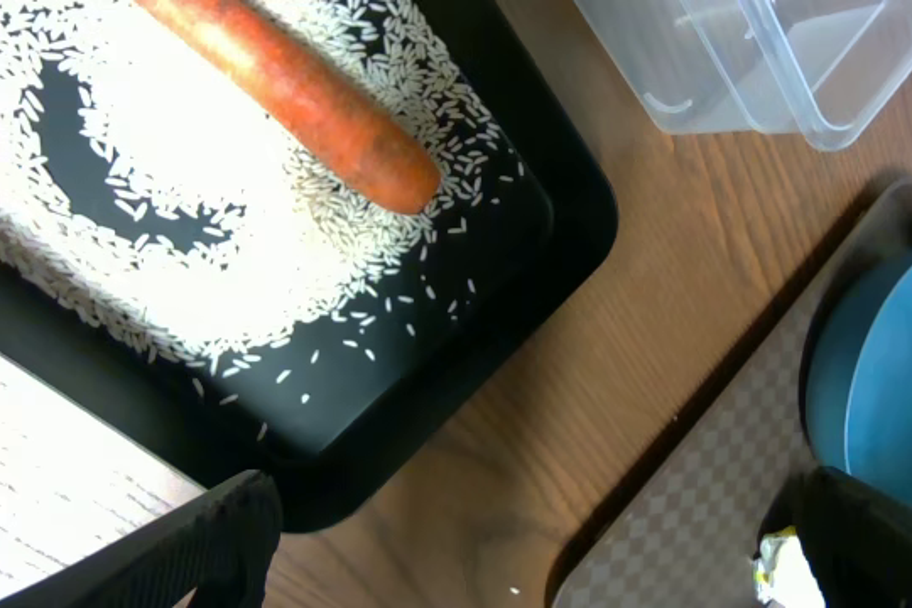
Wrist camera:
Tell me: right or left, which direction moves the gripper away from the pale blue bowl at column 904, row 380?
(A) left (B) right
(A) left
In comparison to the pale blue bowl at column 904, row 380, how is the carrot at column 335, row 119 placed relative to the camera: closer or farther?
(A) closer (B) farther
(A) closer
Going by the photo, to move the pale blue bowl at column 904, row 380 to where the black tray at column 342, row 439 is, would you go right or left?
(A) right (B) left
(B) left
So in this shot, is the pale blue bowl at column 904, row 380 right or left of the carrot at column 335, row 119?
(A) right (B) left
(A) right
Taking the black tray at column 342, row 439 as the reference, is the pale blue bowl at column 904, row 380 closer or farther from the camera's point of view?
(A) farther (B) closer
(A) farther
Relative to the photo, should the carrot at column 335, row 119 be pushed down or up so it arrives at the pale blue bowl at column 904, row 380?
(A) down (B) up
(A) down
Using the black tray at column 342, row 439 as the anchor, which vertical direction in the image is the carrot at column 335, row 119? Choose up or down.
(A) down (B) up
(B) up
